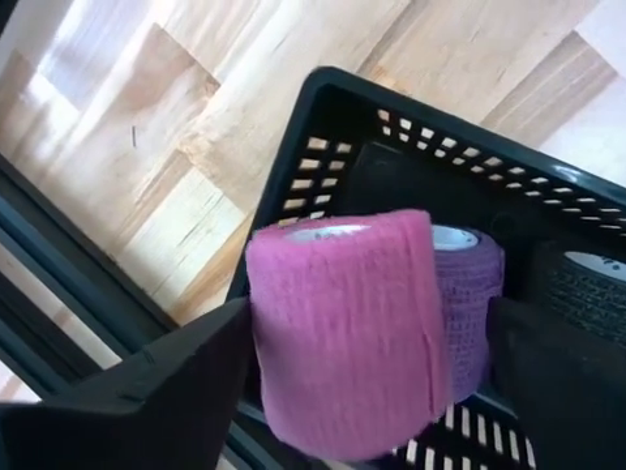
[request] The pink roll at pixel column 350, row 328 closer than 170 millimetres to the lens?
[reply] yes
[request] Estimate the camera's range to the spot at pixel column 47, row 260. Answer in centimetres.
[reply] about 19.9 centimetres
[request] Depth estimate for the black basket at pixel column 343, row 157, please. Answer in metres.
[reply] about 0.159 metres
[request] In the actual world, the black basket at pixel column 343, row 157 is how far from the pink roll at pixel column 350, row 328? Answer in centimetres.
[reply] about 8.3 centimetres
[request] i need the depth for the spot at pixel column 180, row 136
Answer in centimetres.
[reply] about 19.0 centimetres
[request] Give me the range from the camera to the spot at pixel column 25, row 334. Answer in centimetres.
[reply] about 22.1 centimetres
